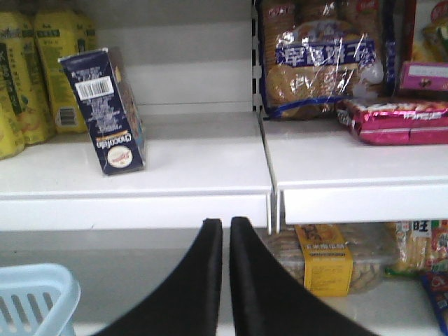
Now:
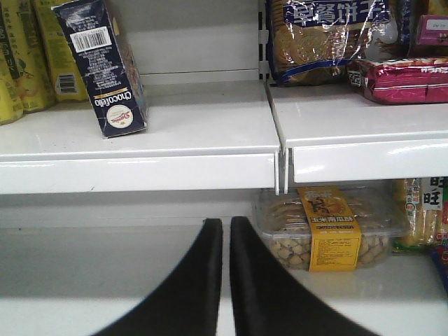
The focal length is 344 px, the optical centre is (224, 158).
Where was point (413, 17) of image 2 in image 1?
[398, 56]
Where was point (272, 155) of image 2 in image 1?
[264, 196]
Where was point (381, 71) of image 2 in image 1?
[366, 116]
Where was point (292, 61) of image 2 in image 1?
[283, 97]
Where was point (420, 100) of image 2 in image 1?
[403, 142]
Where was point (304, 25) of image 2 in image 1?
[294, 65]
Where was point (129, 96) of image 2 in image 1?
[129, 139]
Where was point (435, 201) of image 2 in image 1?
[424, 229]
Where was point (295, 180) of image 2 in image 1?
[286, 222]
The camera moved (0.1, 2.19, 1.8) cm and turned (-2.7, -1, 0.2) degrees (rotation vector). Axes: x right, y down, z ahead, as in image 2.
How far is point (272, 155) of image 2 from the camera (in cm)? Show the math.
In image 1: (264, 196)
Lens distortion: small
With the camera's turn undone = (264, 196) rotated by (2.7, 1, -0.2) degrees = (270, 180)
Disparity in y = 180 − 155 = 25 px
Pixels from centre = 180 − 158 = 22 px
Depth = (focal length × move down − pixels from centre × move ahead) ÷ disparity = (344 × 2.19 − 22 × 1.8) ÷ 25 = (753.36 − 39.6) ÷ 25 = 713.76 ÷ 25 = 28.6 cm
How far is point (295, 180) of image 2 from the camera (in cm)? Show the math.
In image 1: (286, 222)
Lens distortion: small
With the camera's turn undone = (286, 222) rotated by (2.7, 1, -0.2) degrees = (292, 205)
Disparity in y = 205 − 180 = 25 px
Pixels from centre = 205 − 158 = 47 px
Depth = (focal length × move down − pixels from centre × move ahead) ÷ disparity = (344 × 2.19 − 47 × 1.8) ÷ 25 = (753.36 − 84.6) ÷ 25 = 668.76 ÷ 25 = 26.8 cm
